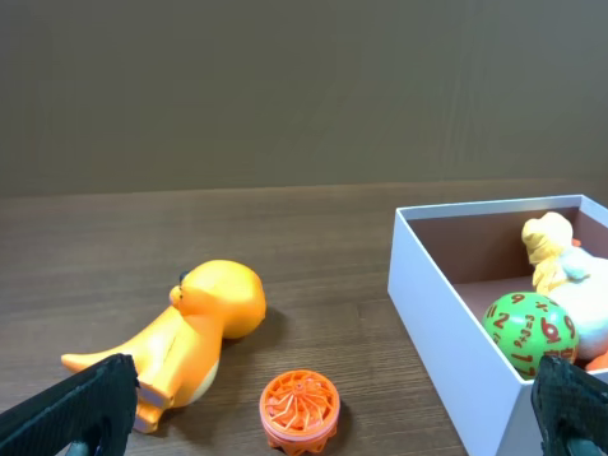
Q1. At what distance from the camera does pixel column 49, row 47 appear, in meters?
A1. 0.528 meters

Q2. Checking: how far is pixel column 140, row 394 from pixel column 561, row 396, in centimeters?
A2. 23.7 centimeters

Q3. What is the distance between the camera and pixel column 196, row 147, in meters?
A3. 0.600 meters

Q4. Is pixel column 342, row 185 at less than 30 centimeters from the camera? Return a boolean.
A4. false

